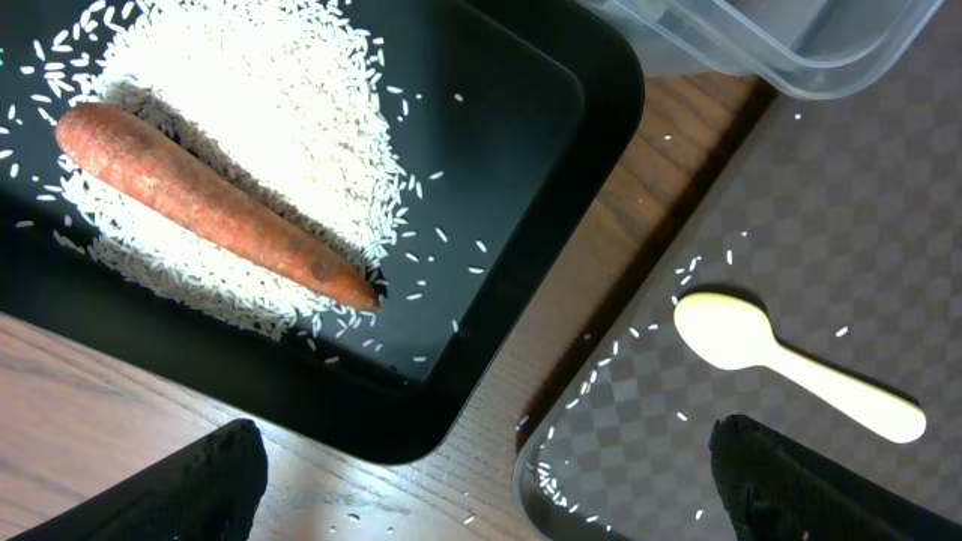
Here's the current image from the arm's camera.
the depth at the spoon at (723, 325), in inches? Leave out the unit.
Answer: 9.3
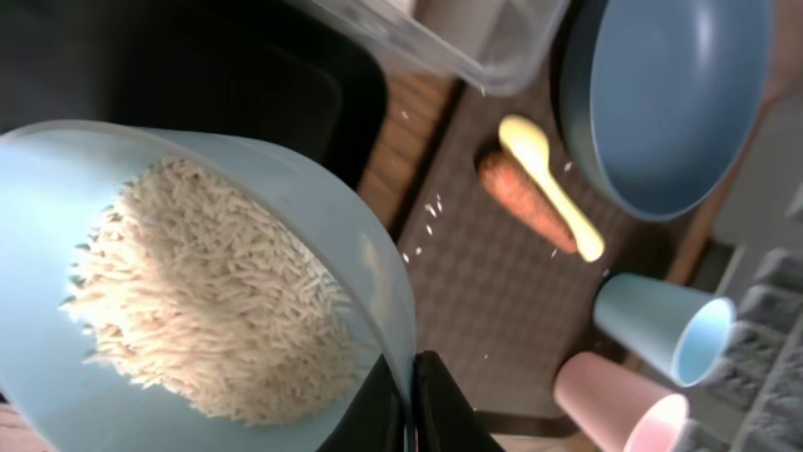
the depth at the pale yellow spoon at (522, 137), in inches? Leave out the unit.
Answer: 11.1
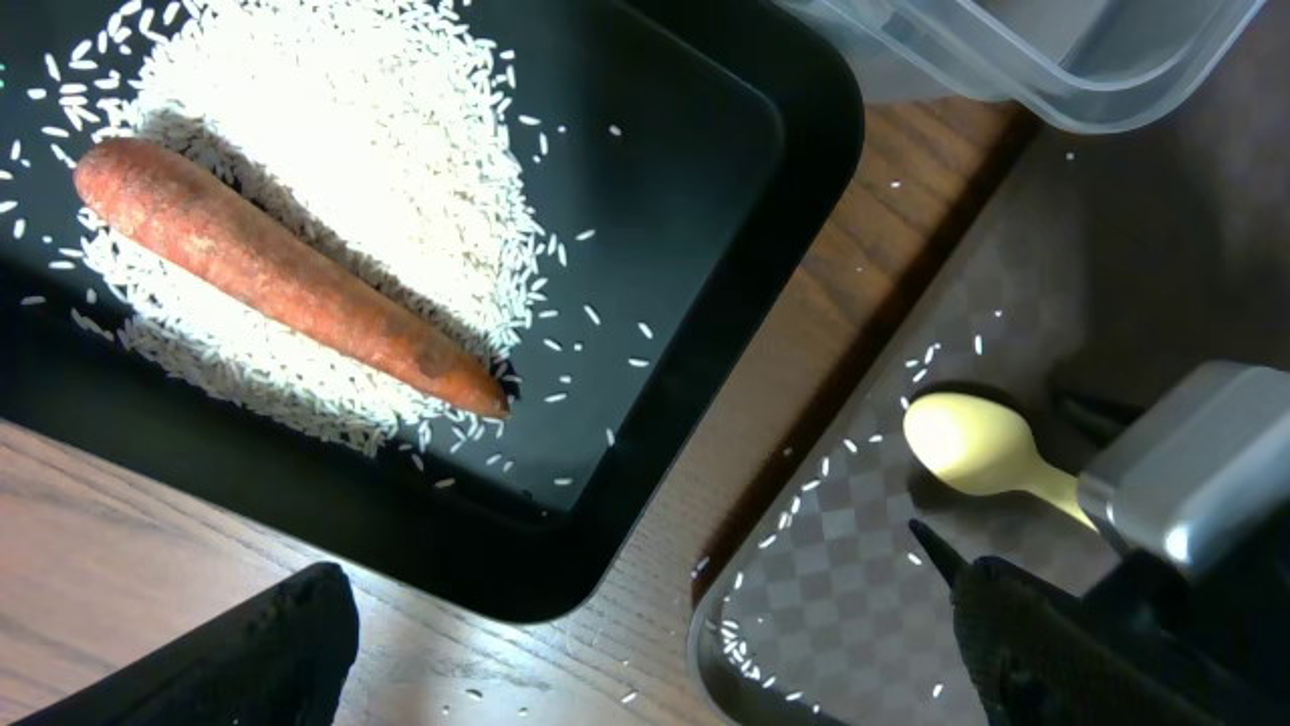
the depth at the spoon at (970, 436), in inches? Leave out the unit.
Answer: 9.2
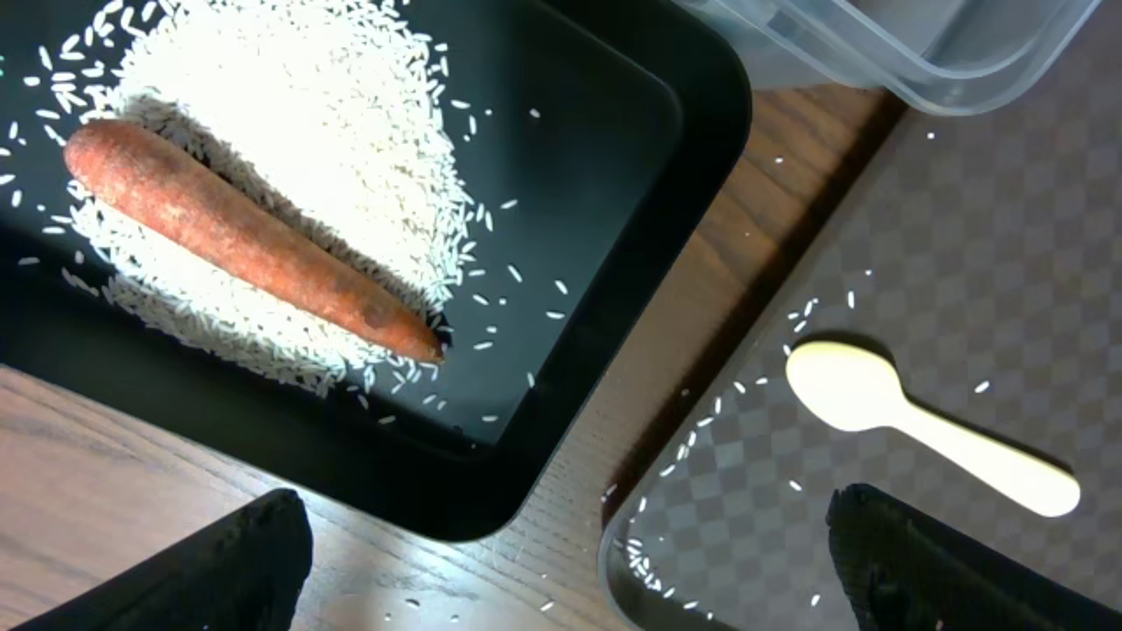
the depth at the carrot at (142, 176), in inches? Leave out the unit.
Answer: 6.6
